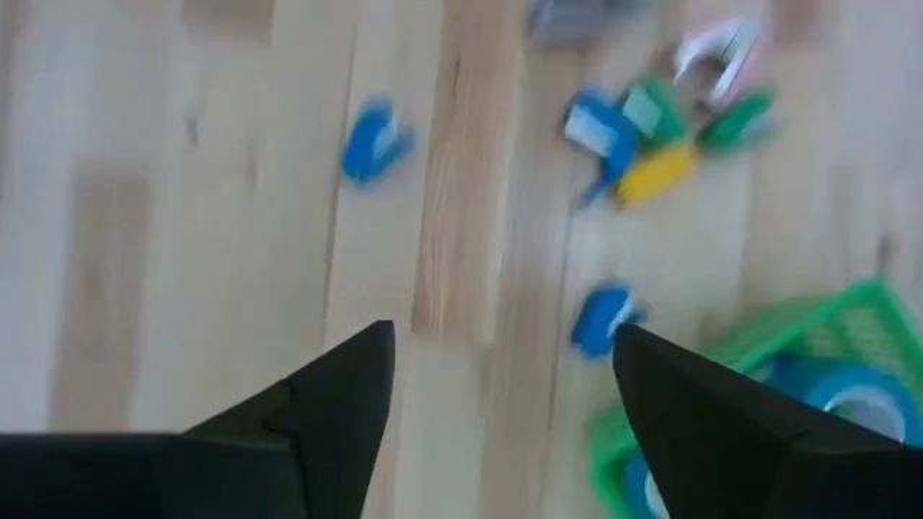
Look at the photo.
The approach-axis offset between the TCP and the blue tape roll located at (x=854, y=391) is 3 in.
The lateral correction needed for the blue tape roll located at (x=854, y=391) is to the right.
In the camera picture, the vertical way to aim at the blue tape roll located at (x=854, y=391) is down.
